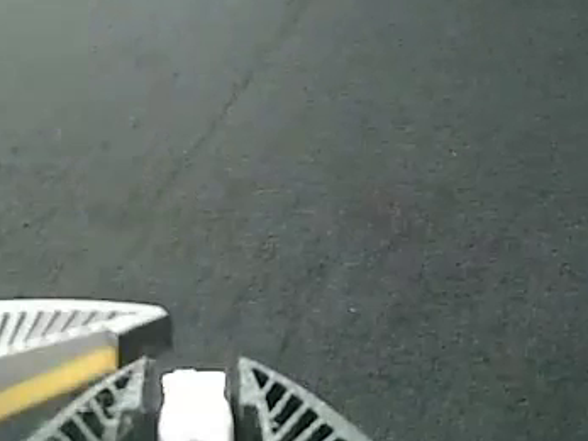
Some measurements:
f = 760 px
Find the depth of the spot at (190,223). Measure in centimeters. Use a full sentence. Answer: The spot at (190,223) appears at a camera distance of 37 centimeters.
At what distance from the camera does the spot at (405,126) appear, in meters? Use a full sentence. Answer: The spot at (405,126) appears at a camera distance of 0.38 meters.
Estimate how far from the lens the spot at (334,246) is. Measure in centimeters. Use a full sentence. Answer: The spot at (334,246) appears at a camera distance of 34 centimeters.
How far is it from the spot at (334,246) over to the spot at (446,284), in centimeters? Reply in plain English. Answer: Straight-line distance, the spot at (334,246) to the spot at (446,284): 5 centimeters.
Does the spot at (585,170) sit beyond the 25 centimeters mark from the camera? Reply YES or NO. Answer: YES
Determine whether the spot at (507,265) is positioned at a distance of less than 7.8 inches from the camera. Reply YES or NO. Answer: NO
